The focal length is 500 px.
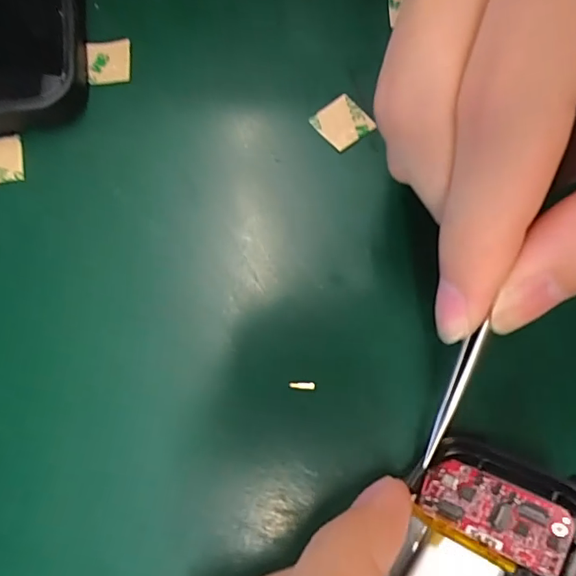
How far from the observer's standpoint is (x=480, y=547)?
10.5cm

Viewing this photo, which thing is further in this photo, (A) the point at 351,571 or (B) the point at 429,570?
(B) the point at 429,570

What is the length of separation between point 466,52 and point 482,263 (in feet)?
0.132

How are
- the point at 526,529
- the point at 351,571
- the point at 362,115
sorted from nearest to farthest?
the point at 351,571, the point at 526,529, the point at 362,115

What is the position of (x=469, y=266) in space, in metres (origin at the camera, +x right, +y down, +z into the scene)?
(0.037, -0.004, 0.103)

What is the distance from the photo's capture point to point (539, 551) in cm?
10.0

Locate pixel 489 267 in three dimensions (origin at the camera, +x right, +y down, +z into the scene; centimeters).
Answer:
(4.1, -0.4, 10.1)

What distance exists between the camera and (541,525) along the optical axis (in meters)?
0.103

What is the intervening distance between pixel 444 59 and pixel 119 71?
0.364ft

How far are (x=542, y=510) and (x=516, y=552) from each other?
1.1cm

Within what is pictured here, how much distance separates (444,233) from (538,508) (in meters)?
0.061

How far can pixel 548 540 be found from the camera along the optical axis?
101 mm

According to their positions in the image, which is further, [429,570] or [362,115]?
[362,115]

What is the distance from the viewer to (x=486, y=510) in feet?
0.359

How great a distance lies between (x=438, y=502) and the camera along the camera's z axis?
0.114m

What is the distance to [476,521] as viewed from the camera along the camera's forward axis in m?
0.109

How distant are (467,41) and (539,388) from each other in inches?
3.28

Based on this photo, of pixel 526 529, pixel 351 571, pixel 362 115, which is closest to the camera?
pixel 351 571

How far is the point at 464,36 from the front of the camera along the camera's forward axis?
3.68 inches

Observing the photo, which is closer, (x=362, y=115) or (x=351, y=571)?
(x=351, y=571)

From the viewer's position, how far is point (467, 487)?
114 millimetres

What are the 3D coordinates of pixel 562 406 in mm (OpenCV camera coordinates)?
(68, 29, 124)
